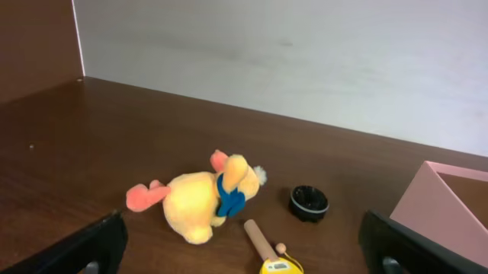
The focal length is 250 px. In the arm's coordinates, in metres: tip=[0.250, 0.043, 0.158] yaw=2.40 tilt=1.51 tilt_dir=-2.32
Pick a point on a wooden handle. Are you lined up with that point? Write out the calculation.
Wooden handle: at (261, 244)
Spot straight below the gripper: below the picture
Gap right in the picture: about 0.043 m
Gap up in the picture: about 0.116 m
Picture right, in the arm's axes = (cos(yaw), sin(yaw)) = (cos(2.40), sin(2.40)) = (-0.737, 0.675)
Picture up, in the arm's axes = (-sin(yaw), cos(yaw)) = (-0.675, -0.737)
Move = gap right * picture right + gap up * picture up = 0.043 * (-0.737, 0.675) + 0.116 * (-0.675, -0.737) = (-0.110, -0.056) m
Target = tip + move = (0.250, 0.043) + (-0.110, -0.056) = (0.140, -0.013) m
Length of the move = sqrt((-0.110)^2 + (-0.056)^2) = 0.123 m
Lined up (within 0.02 m)? 0.123 >= 0.02, so no
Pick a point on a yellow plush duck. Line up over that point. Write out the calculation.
Yellow plush duck: at (203, 197)
Spot straight below the gripper: below the picture
Gap right in the picture: about -0.027 m
Gap up in the picture: about 0.134 m
Picture right, in the arm's axes = (cos(yaw), sin(yaw)) = (cos(2.40), sin(2.40)) = (-0.737, 0.675)
Picture up, in the arm's axes = (-sin(yaw), cos(yaw)) = (-0.675, -0.737)
Move = gap right * picture right + gap up * picture up = -0.027 * (-0.737, 0.675) + 0.134 * (-0.675, -0.737) = (-0.071, -0.117) m
Target = tip + move = (0.250, 0.043) + (-0.071, -0.117) = (0.179, -0.074) m
Length of the move = sqrt((-0.071)^2 + (-0.117)^2) = 0.137 m
Already lined up (within 0.02 m)? 0.137 >= 0.02, so no
